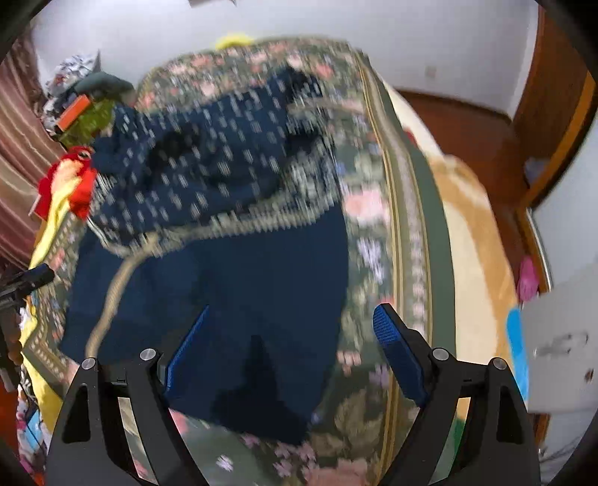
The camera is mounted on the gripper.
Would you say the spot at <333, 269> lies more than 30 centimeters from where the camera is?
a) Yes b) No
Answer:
b)
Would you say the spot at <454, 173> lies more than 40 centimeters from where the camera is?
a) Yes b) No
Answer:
b)
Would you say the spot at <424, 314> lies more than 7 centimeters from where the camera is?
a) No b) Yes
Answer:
b)
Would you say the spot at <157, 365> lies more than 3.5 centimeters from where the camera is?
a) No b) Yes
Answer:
b)
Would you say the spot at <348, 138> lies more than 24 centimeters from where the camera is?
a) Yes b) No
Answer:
a)
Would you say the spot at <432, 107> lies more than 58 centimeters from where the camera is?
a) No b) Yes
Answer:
b)
